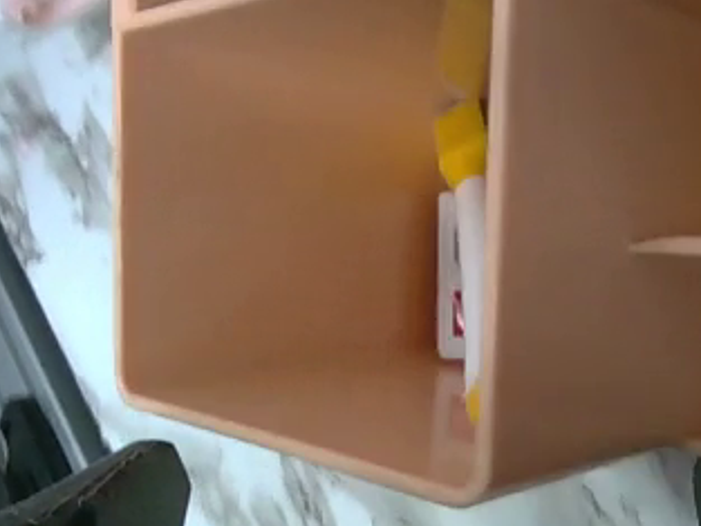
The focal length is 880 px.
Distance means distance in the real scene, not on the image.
Measure the spot at x=617, y=421 to the spot at x=14, y=72, straight line. Tell me briefly.
=> Close to 371 mm.
Measure the spot at x=207, y=314 to the spot at x=207, y=218, straight line. Tell me briefly.
=> Close to 17 mm.
Measure the spot at x=410, y=462 to the spot at x=502, y=296, straight line. Tell me briefly.
=> Close to 26 mm.
Which object, the spot at x=462, y=72 or the spot at x=14, y=72, has more distance to the camera? Tell me briefly.
=> The spot at x=14, y=72 is farther.
How much distance separates the camera from the spot at x=207, y=314? Tell me briefly.
=> 163 mm.
